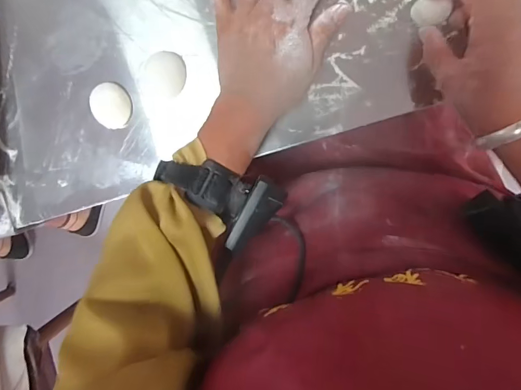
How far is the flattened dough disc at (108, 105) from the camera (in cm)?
37.6
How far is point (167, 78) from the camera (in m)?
0.365
